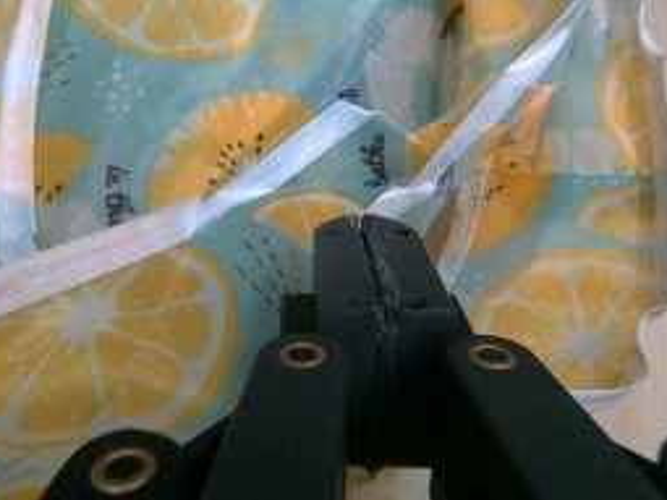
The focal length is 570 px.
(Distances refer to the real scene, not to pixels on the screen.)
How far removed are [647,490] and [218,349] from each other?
0.07 meters

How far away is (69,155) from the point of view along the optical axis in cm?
12.2

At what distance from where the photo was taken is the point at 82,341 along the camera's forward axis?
0.11 metres

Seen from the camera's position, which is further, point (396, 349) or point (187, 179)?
point (187, 179)

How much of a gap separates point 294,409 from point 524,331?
2.86 inches

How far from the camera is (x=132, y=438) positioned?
2.41 inches

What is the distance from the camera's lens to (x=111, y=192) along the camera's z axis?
0.398ft

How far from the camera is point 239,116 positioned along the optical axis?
0.13 m

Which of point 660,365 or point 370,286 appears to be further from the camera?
point 660,365

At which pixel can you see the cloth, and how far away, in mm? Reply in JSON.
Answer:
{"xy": [153, 307], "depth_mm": 98}

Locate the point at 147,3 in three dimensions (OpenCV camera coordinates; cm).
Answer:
(-4.5, -5.9, 13.2)

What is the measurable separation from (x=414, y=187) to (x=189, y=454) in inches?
2.81

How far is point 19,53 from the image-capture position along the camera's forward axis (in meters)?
0.13

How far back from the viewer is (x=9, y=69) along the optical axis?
0.413 feet

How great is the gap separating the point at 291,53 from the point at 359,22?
2.0 cm

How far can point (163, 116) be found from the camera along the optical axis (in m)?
0.13

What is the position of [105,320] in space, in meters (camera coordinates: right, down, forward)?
(-0.041, 0.013, 0.101)

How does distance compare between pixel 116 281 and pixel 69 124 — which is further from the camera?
pixel 69 124
